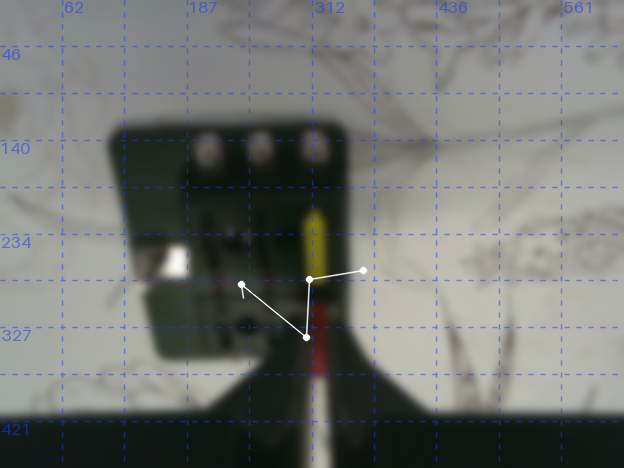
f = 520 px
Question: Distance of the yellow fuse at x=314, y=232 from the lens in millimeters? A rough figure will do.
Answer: 142

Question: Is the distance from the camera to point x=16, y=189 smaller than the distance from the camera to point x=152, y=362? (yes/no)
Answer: yes

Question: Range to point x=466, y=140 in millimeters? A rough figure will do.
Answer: 158

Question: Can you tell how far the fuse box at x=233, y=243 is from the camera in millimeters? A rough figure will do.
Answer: 153

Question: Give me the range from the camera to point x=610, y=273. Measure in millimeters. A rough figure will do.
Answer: 178

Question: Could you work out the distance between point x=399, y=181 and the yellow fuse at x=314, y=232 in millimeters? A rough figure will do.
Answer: 38

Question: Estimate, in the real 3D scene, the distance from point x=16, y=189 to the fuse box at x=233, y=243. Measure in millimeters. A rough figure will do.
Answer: 74

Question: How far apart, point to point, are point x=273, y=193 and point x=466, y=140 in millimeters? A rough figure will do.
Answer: 61

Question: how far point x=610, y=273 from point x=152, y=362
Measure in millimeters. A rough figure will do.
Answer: 171

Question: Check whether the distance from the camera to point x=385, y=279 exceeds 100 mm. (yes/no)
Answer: yes

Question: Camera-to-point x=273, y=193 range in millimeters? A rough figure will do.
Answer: 146

